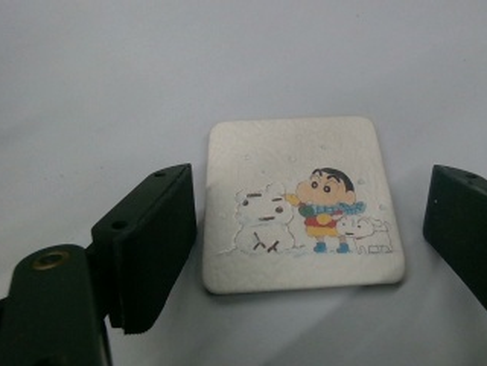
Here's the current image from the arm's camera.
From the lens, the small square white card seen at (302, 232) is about 10cm away.
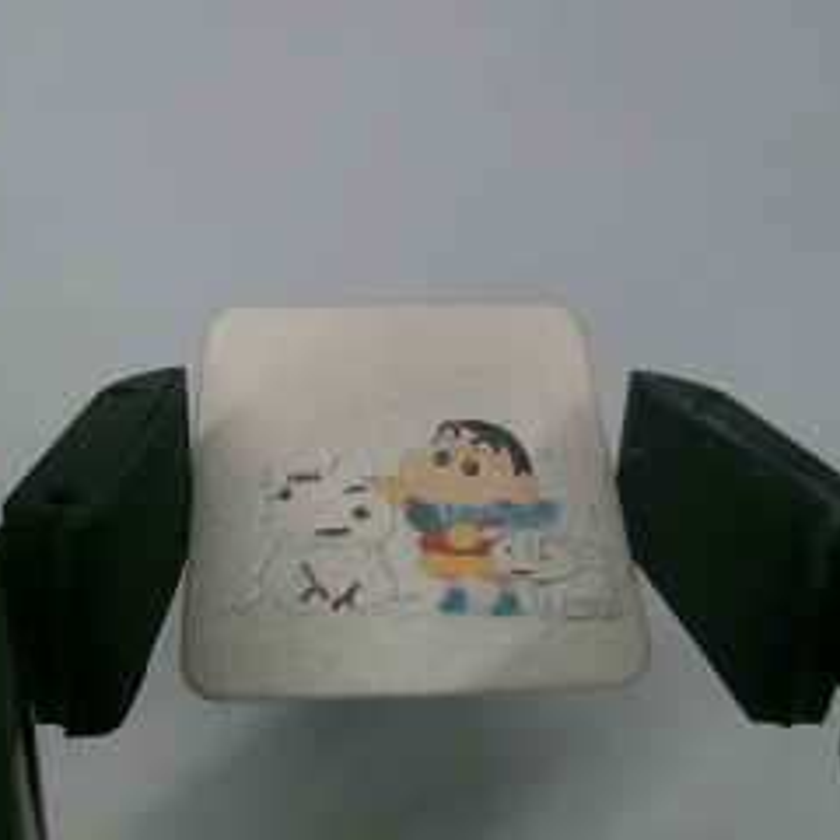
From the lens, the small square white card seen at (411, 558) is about 9cm away.
